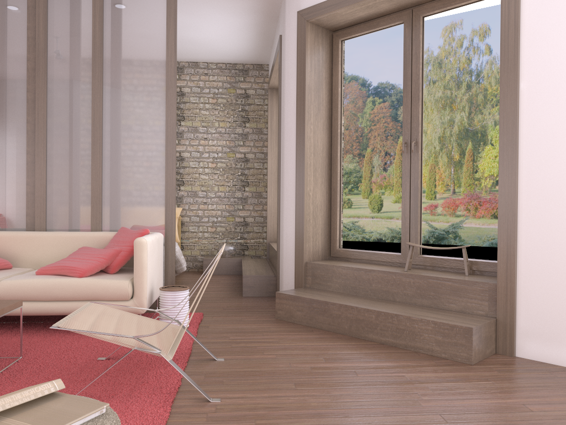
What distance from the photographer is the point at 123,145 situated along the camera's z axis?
15.6 feet

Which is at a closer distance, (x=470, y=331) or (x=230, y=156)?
(x=470, y=331)

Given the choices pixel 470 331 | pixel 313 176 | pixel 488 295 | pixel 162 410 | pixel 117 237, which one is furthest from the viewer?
pixel 313 176

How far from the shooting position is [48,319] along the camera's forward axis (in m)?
4.22

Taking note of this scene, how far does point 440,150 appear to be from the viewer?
410 cm

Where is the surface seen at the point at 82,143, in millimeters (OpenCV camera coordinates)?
(-1946, -674, 4762)

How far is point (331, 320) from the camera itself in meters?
3.94

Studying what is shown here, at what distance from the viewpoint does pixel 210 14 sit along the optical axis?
571 centimetres

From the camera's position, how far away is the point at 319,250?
4.80 m

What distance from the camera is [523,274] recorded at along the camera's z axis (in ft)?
10.8

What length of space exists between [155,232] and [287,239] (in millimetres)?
1263

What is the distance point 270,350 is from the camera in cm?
341

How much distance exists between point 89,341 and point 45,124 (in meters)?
2.30

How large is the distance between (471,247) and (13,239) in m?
3.96

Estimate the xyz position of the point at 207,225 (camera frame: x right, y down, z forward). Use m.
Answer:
(-1.17, 0.20, 7.63)

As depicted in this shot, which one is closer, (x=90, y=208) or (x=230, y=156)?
(x=90, y=208)

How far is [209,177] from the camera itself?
7.63 m

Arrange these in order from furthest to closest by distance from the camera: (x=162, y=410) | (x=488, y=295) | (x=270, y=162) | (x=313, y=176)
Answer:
(x=270, y=162), (x=313, y=176), (x=488, y=295), (x=162, y=410)

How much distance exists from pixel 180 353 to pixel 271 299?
2.12m

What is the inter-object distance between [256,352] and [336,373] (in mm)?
642

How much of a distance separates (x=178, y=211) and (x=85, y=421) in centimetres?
608

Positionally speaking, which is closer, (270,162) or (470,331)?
(470,331)

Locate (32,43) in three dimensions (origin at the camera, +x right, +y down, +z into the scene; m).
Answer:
(-2.42, -1.63, 4.74)
